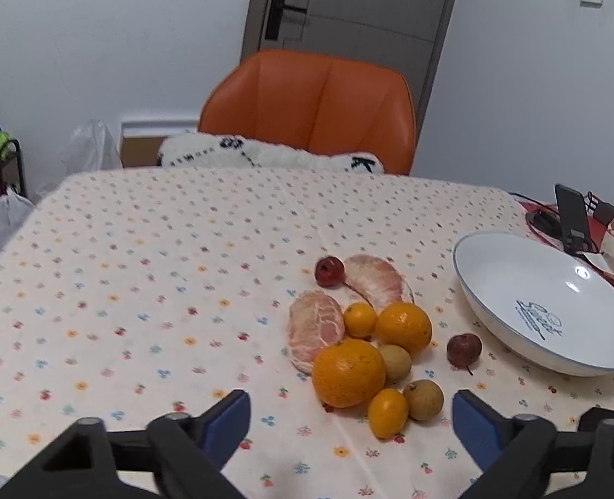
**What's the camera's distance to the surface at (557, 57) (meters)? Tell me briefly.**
Seen from the camera, the surface at (557, 57) lies at a depth of 1.017 m.

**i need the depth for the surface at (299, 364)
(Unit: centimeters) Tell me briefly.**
Along the camera's viewing axis, the surface at (299, 364) is 24.7 cm out.

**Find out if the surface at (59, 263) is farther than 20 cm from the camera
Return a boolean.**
true

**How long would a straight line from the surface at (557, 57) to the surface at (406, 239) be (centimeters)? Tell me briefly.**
The 3D distance between the surface at (557, 57) and the surface at (406, 239) comes to 109.7 cm.

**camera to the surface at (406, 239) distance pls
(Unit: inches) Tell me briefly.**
From the viewpoint of this photo, the surface at (406, 239) is 16.9 in away.

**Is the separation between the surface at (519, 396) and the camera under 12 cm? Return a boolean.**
false

